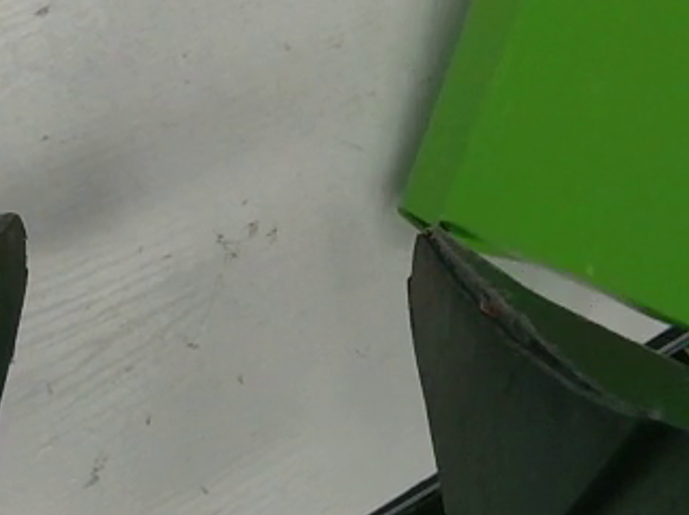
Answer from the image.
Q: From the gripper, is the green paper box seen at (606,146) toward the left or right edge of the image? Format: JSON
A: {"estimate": "right"}
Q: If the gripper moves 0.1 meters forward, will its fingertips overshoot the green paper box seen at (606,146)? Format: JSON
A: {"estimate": true}
